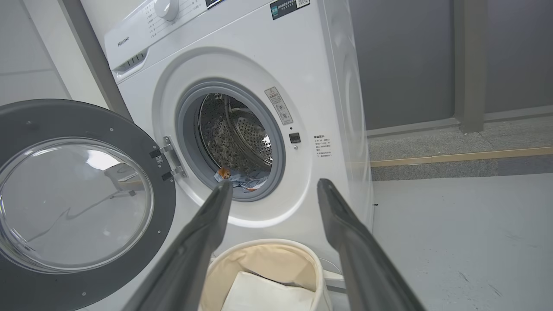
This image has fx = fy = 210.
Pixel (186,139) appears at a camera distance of 24 inches.
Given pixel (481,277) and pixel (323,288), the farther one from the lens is pixel (481,277).
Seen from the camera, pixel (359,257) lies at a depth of 3 inches.
